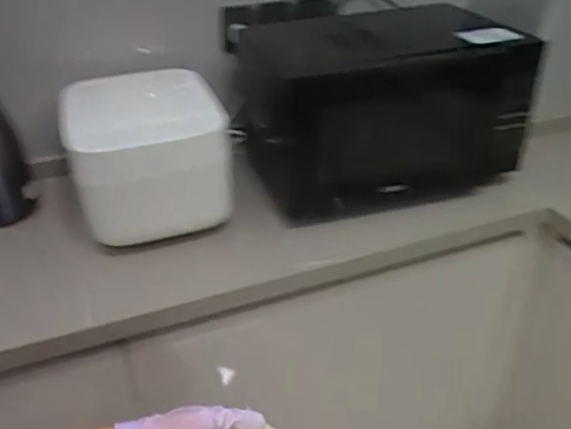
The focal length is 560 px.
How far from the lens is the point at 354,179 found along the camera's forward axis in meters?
1.095

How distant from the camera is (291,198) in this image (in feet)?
3.897

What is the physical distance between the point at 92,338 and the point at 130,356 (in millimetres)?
87

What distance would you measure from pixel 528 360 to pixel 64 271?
37.82 inches

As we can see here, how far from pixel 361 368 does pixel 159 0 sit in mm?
1012

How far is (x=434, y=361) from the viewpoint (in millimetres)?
1335

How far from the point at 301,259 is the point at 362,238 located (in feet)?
0.399

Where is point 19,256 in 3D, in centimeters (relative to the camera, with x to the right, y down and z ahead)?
(-47.5, 7.6, 100.0)

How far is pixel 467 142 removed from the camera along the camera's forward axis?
104.7cm

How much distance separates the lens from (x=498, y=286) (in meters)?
1.132

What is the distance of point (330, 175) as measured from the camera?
111.2cm

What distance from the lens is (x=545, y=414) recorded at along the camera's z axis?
1.221 meters

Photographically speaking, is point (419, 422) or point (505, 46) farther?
point (419, 422)

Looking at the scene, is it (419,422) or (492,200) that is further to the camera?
(419,422)

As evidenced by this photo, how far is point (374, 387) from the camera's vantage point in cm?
142.9

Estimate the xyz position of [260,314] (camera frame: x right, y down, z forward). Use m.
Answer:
(-0.064, 0.257, 1.441)

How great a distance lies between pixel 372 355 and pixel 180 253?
606mm

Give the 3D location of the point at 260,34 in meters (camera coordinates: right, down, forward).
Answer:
(-0.048, -0.346, 1.076)

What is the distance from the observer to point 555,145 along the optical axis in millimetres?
1109

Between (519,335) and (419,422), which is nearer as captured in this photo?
(519,335)

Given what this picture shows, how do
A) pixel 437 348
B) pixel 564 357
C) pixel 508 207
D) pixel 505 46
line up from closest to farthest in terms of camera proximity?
pixel 505 46, pixel 508 207, pixel 564 357, pixel 437 348

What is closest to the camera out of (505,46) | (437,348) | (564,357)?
(505,46)

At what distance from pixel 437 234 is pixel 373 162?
0.230m
